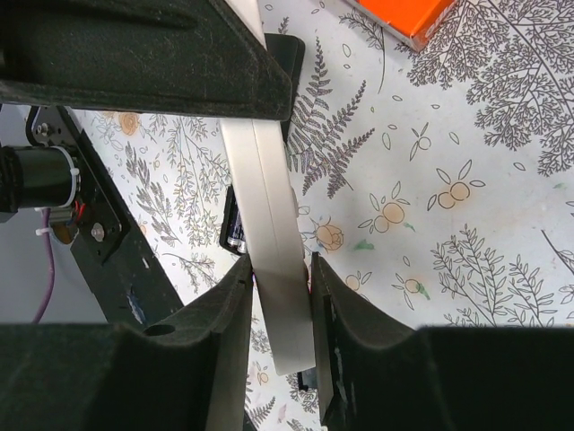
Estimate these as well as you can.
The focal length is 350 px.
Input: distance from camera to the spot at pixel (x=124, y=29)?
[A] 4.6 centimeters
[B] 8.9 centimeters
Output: B
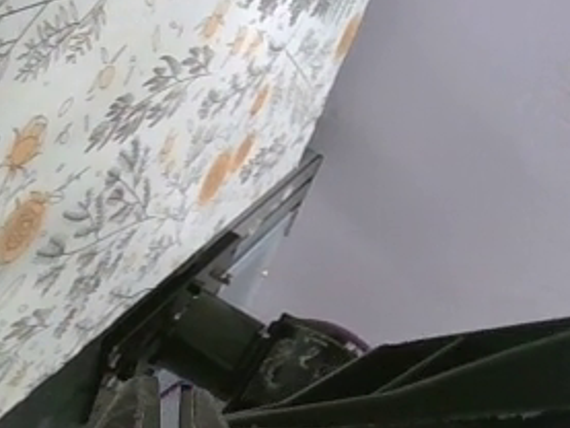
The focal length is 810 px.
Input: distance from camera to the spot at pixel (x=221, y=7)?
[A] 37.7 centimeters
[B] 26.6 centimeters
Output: A
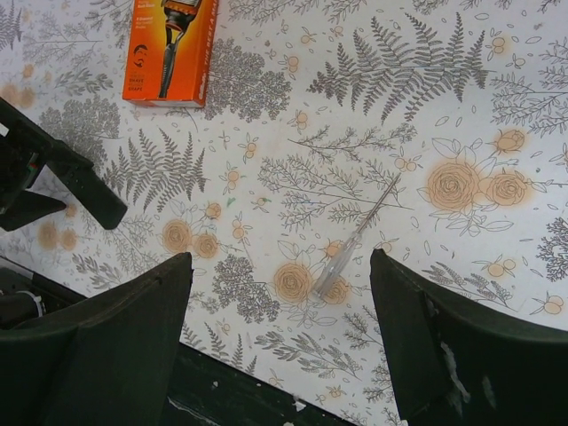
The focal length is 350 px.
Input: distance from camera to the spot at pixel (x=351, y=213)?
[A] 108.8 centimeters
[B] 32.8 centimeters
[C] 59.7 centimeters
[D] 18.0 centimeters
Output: B
